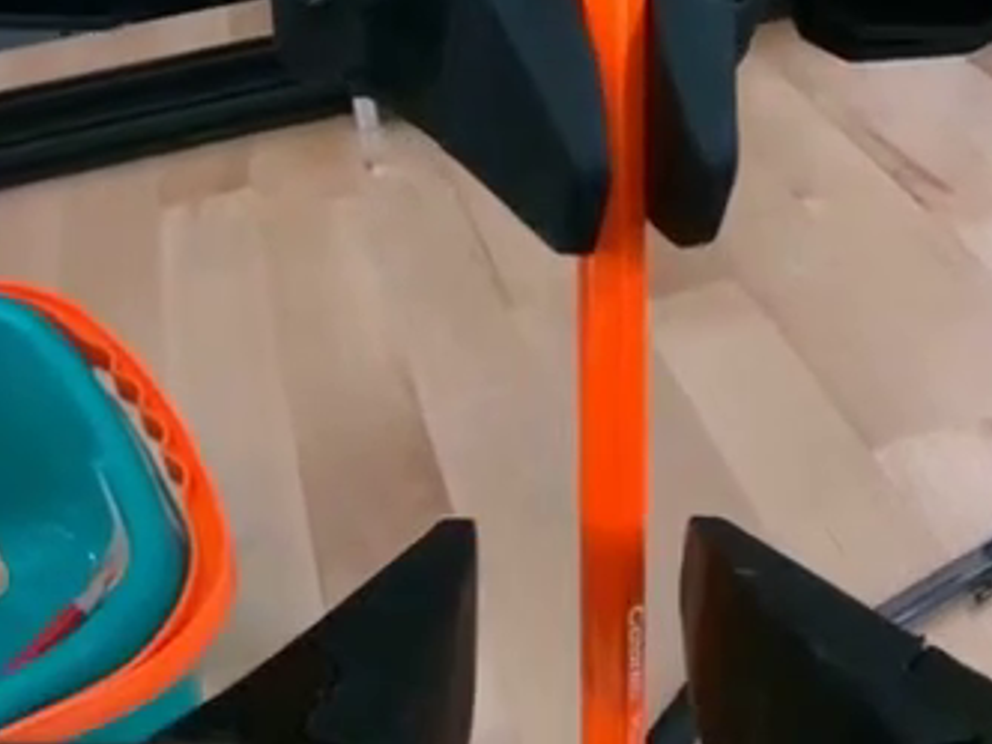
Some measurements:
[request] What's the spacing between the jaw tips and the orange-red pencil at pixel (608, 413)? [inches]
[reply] Distance is 0.7 in.
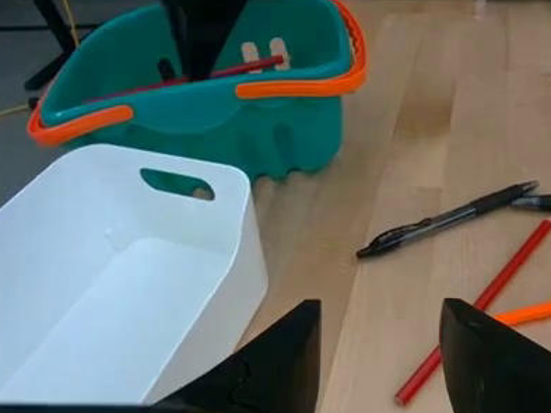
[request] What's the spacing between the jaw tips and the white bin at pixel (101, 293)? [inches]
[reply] Distance is 10.3 in.
